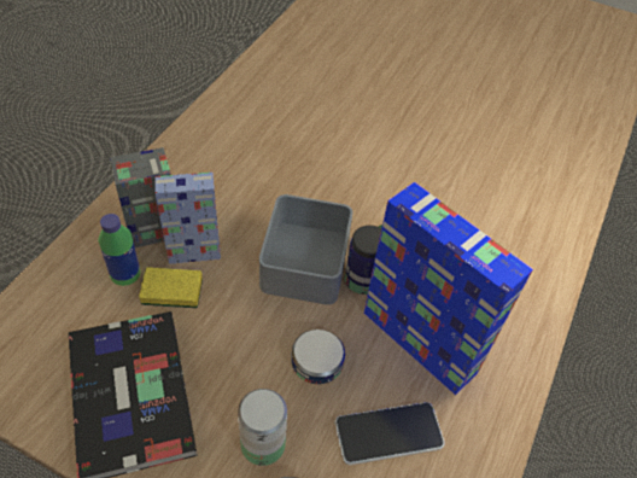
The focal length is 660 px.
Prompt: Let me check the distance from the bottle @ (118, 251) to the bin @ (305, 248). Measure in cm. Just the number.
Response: 33.3

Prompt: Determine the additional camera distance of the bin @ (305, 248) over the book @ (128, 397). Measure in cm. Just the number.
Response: 22.4

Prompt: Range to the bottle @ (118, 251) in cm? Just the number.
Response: 105.7

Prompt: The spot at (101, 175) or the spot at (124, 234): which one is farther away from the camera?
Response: spot at (101, 175)

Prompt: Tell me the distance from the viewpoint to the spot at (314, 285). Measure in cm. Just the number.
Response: 109.1

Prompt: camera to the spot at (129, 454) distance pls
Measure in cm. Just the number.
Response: 92.4

